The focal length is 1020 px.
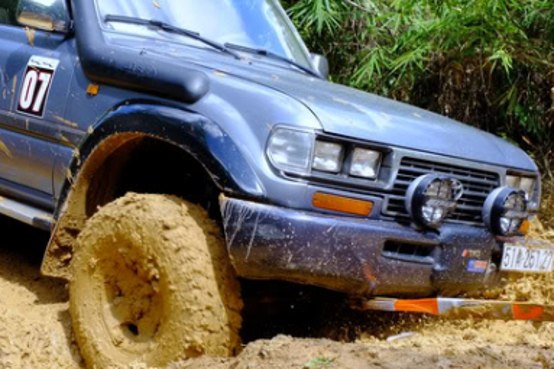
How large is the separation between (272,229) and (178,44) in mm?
1335

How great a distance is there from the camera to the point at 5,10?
494 cm

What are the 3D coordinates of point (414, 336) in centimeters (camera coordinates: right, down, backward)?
(56, 62, -415)

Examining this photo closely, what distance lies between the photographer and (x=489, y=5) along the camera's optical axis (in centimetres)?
692

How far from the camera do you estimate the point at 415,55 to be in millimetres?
7271

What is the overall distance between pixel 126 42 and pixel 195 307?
1311mm

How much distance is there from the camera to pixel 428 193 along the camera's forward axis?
3.85 metres

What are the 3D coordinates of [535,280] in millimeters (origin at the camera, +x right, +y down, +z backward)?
(1400, 516, -5519)

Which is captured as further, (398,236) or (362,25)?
(362,25)

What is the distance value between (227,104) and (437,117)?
3.45 feet

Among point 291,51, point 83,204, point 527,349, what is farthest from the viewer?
point 291,51

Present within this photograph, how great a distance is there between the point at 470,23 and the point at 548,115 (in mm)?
949

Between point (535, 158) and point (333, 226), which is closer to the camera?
point (333, 226)

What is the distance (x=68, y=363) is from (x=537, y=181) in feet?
7.23

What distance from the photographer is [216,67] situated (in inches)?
167

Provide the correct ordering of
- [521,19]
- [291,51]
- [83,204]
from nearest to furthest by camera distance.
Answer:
[83,204], [291,51], [521,19]

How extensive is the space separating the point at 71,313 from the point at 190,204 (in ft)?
2.34

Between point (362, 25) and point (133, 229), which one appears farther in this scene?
point (362, 25)

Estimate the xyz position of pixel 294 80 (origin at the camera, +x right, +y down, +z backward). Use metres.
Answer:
(0.08, -0.46, -4.55)

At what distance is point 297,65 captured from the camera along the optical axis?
203 inches

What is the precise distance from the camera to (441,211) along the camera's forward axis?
392cm

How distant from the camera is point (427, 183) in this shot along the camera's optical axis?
386 cm

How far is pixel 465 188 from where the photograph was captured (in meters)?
4.13
